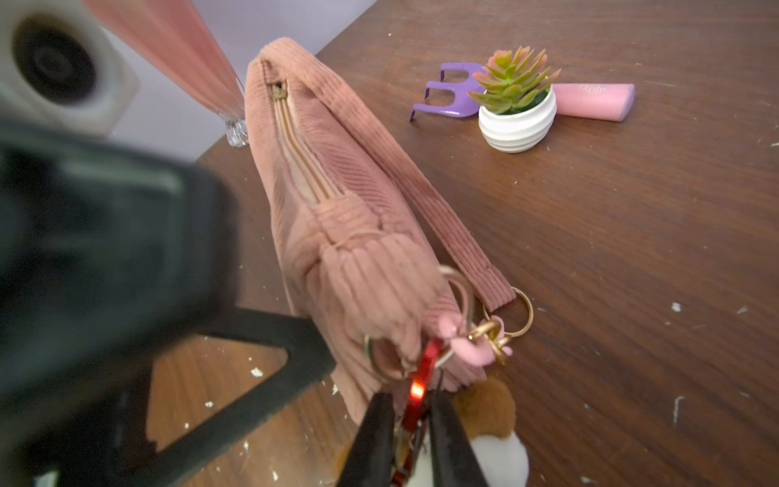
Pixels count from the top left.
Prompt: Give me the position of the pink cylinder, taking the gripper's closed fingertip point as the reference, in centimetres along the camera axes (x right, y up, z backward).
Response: [17.1, 16.3, -13.6]

